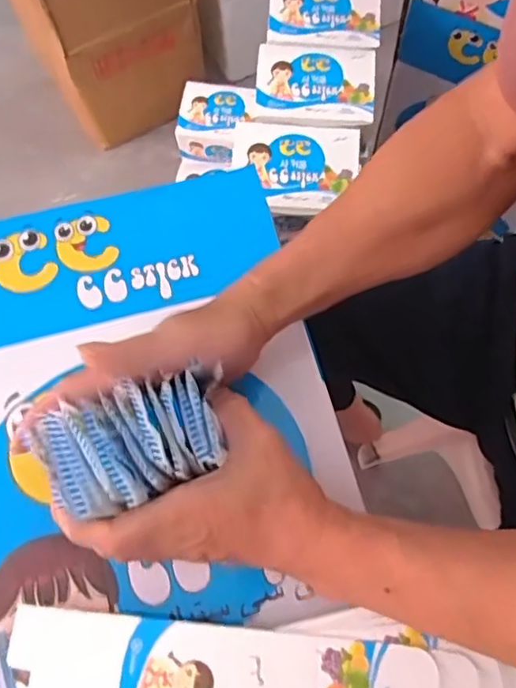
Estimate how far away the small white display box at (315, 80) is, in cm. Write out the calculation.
Opposite edges: (255, 82), (375, 89)
Physical span ≈ 14.4 cm
Span in pixels = √((375 - 255)² + (89 - 82)²) = 120 px
Focal length ≈ 600 px
Depth = focal length · physical span / span in pixels = 600 · 14.4 / 120 = 72.0 cm
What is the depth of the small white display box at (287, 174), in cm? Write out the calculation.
Opposite edges: (230, 165), (360, 165)
Physical span ≈ 14.4 cm
Span in pixels = 360 - 230 = 130 px
Depth = focal length · physical span / span in pixels = 600 · 14.4 / 130 = 66.5 cm
